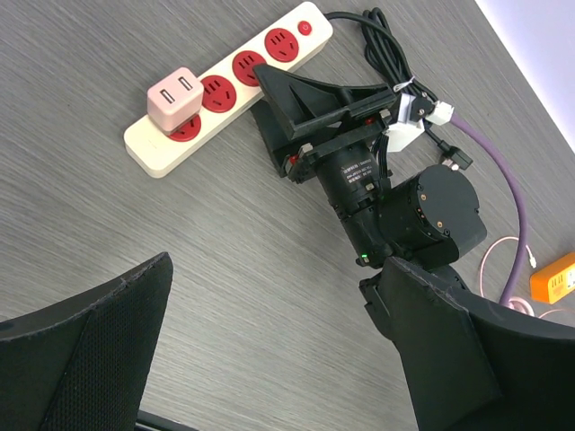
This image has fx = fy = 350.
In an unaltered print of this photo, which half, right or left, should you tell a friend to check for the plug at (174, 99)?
left
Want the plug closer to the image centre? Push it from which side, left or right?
left
